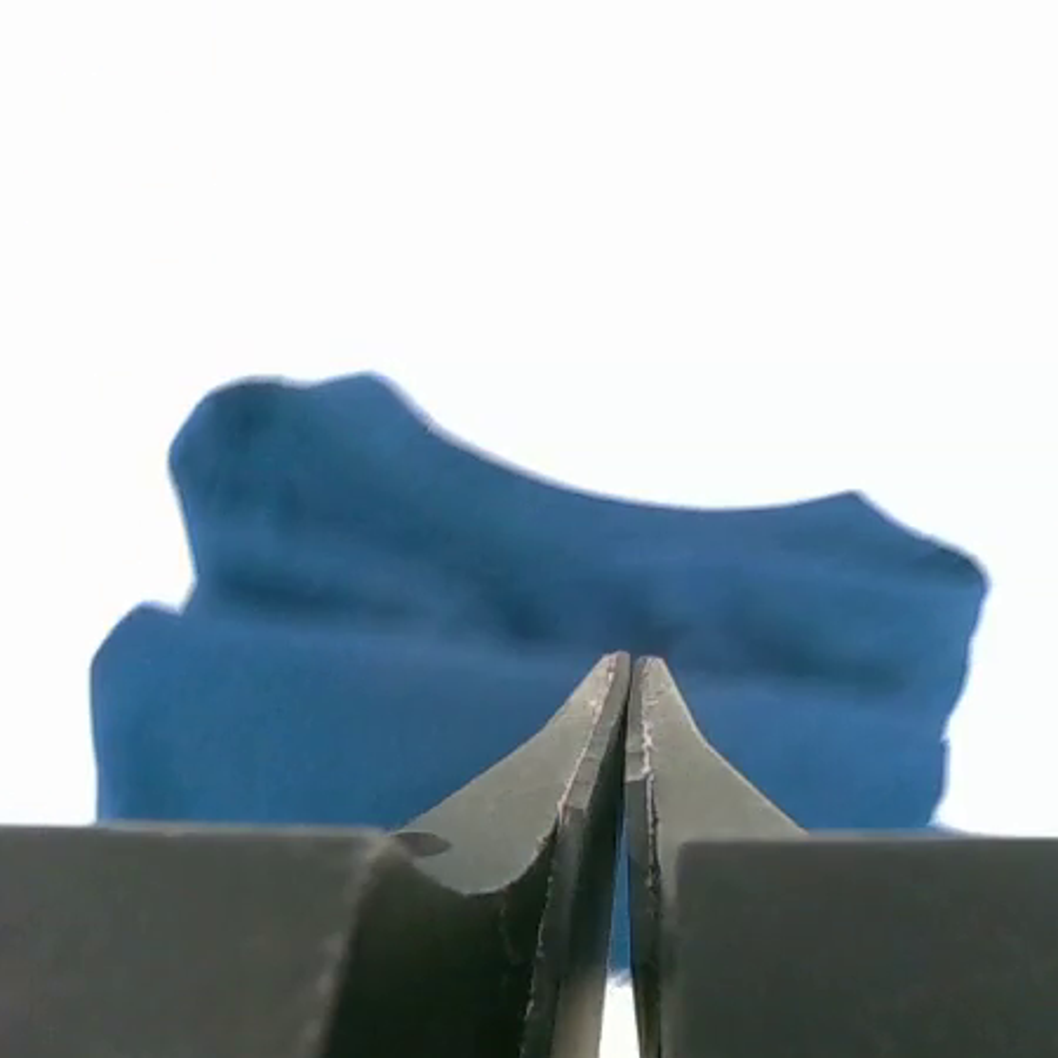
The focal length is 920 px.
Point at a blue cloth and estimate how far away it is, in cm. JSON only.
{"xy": [403, 598], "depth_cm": 24.0}
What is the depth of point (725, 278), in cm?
26.2
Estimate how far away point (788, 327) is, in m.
0.26
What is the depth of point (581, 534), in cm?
25.0
